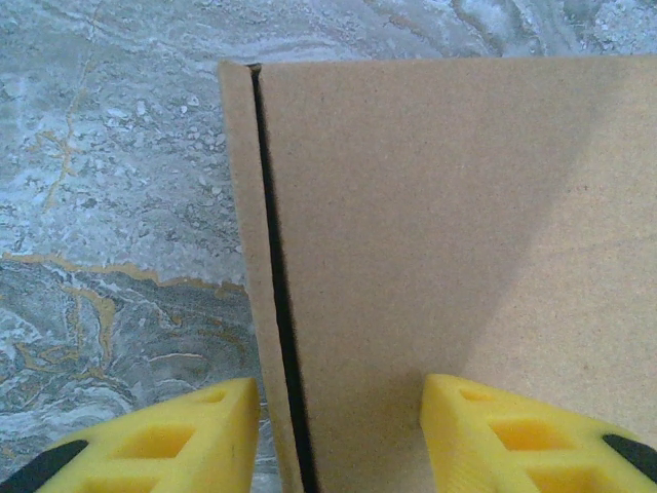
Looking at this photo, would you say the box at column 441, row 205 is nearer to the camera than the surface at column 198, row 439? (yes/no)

No.

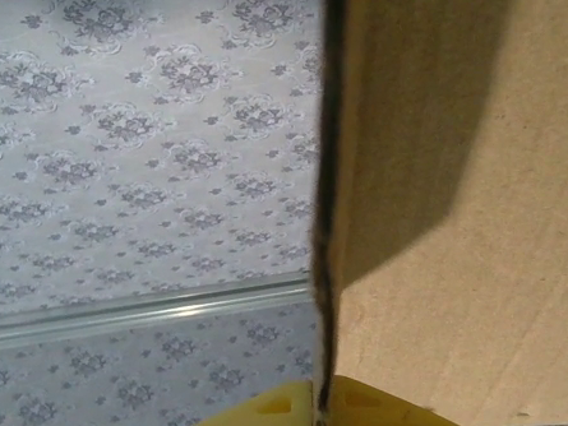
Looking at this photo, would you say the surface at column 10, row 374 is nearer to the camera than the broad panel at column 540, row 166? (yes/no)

No.

